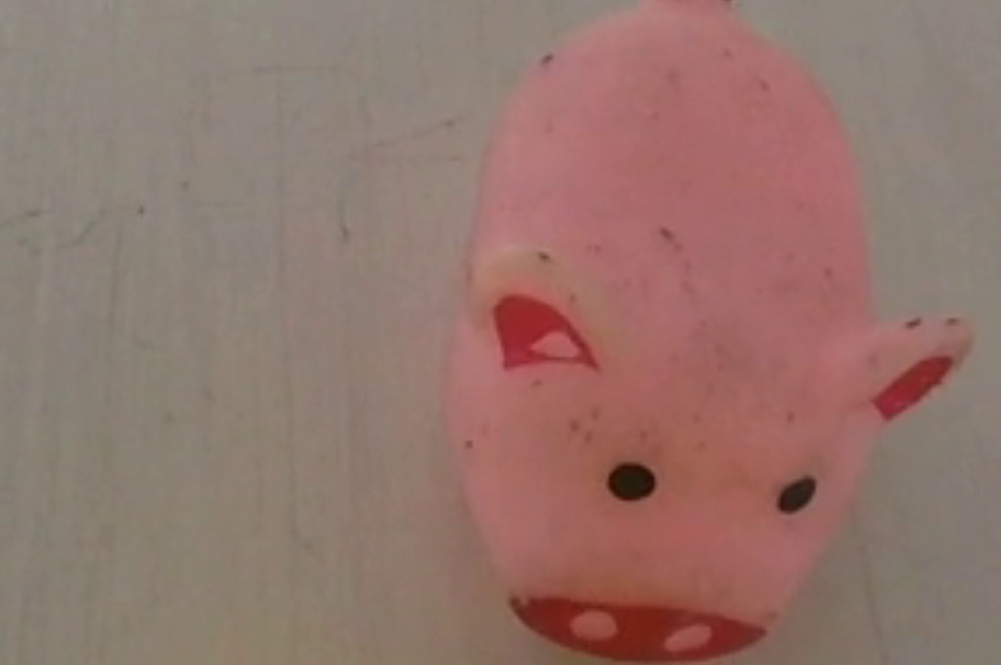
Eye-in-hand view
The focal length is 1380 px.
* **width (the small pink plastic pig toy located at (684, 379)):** 1.3 in
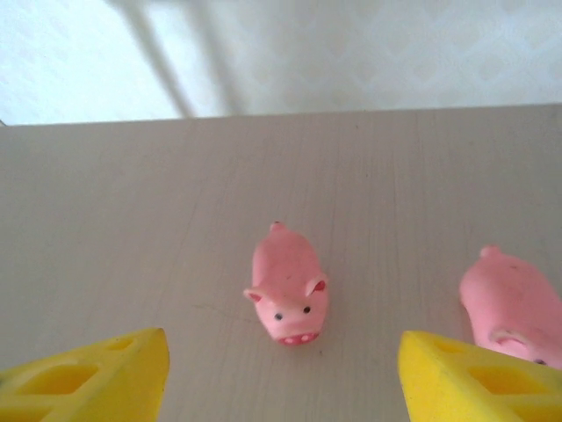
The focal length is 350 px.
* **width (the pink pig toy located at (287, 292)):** 1.2 in
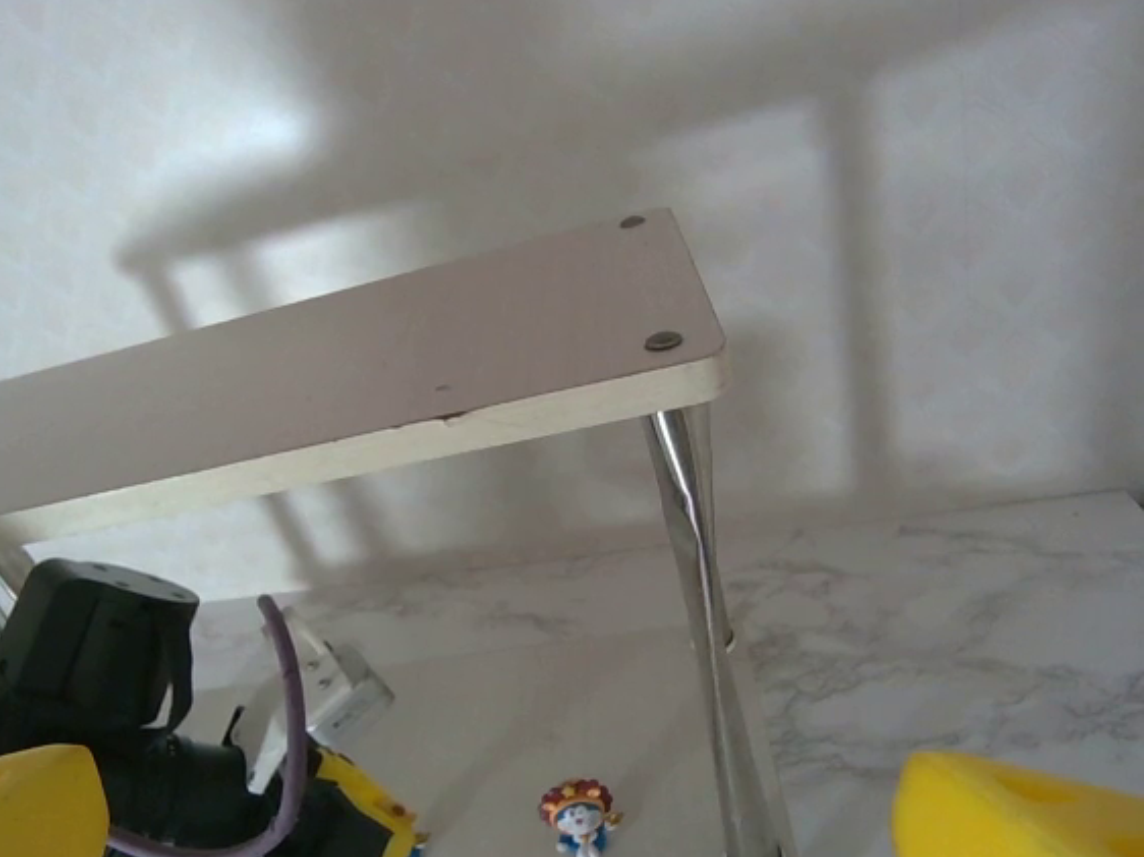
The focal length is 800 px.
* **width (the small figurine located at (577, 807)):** 1.2 in
